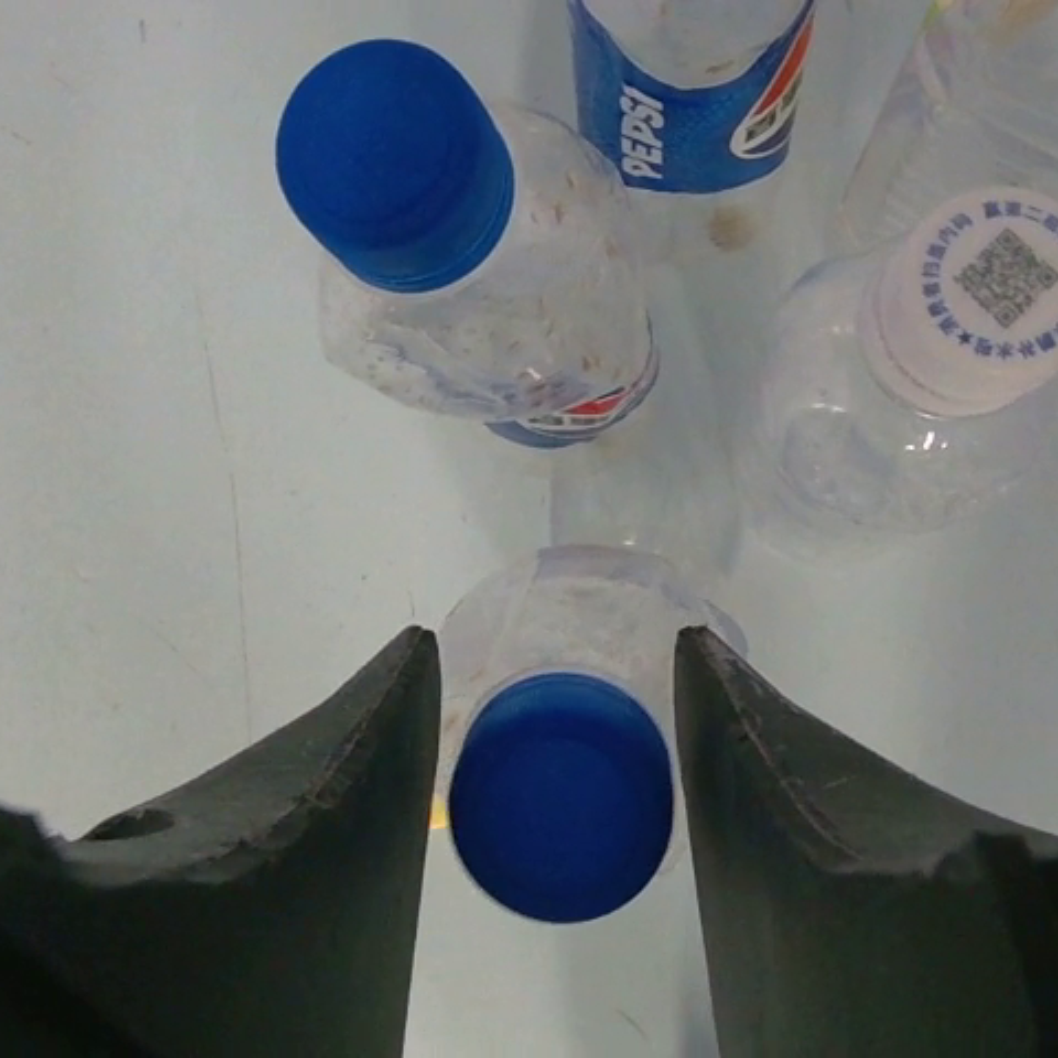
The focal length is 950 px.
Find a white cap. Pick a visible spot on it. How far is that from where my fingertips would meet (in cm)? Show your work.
Where the fingertips would meet: pixel (553, 644), depth ≈ 14.9 cm
White cap: pixel (984, 289), depth ≈ 13.6 cm
Ahead = object depth - fingertip depth = 13.6 - 14.9 = -1.3 cm
Right of the fingertips ≈ 6.2 cm
Down from the fingertips ≈ -5.2 cm
Straight-line distance = √(ahead² + right² + down²) = √((-1.3)² + 6.2² + (-5.2)²) = 8.2 cm
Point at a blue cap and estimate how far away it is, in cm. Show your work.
Pixel: (397, 166)
Edge pixels: (306, 74), (485, 254)
Size in the image = √((485 - 306)² + (254 - 74)²) = 254 px
Real size ≈ 3.3 cm
Depth = focal length · real size / size in the image = 950 · 3.3 / 254 = 12.3 cm
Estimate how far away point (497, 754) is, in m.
0.112
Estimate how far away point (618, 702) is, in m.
0.115
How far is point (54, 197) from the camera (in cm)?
38.3
